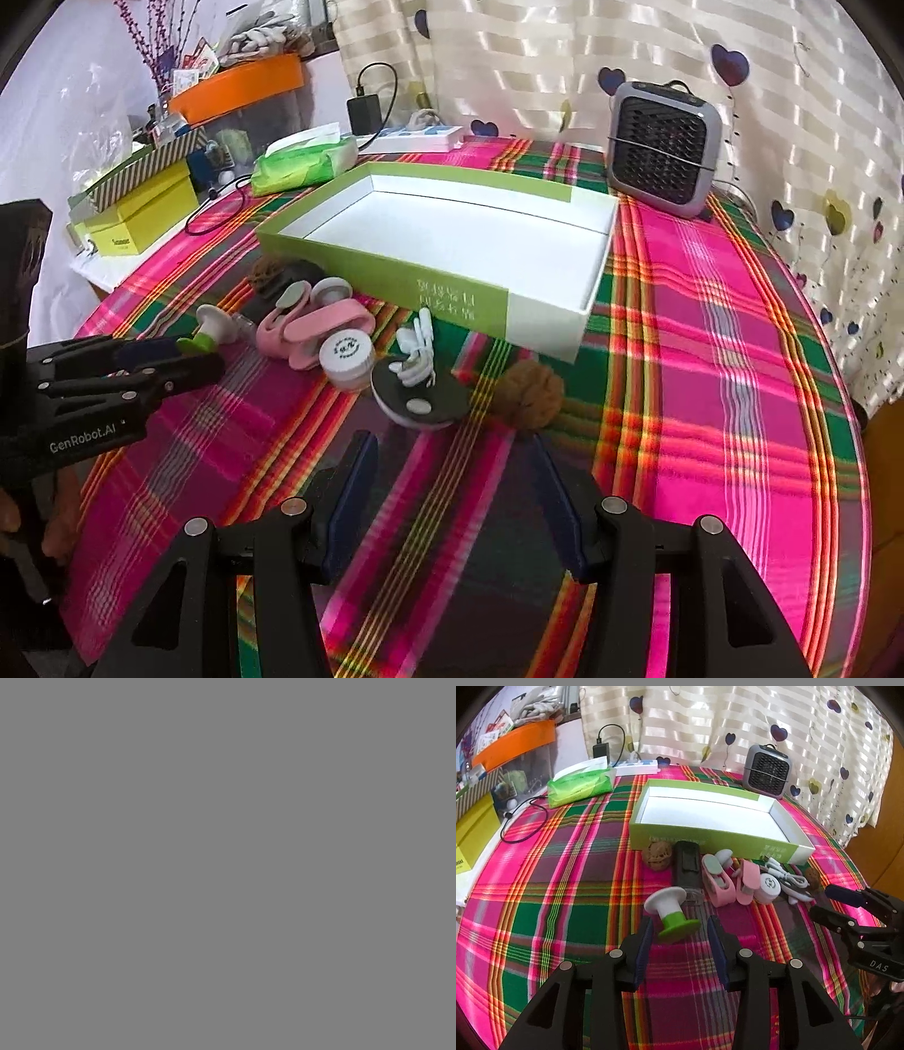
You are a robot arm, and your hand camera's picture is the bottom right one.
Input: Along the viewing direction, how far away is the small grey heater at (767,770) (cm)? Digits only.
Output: 32.1
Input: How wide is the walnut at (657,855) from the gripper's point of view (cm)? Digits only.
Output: 2.8
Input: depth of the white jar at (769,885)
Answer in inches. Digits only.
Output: 6.0
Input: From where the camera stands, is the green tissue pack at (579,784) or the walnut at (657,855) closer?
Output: walnut
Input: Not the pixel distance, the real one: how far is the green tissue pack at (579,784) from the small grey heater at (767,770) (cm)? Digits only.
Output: 41.5
